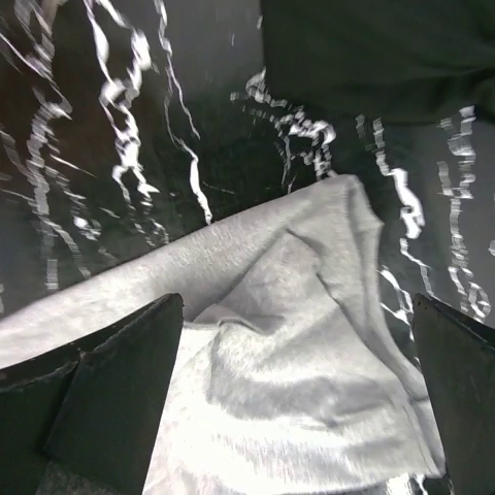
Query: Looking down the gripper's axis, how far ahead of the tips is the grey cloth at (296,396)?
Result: About 3.2cm
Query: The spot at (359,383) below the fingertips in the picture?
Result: Yes
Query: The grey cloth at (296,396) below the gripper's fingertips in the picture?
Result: Yes
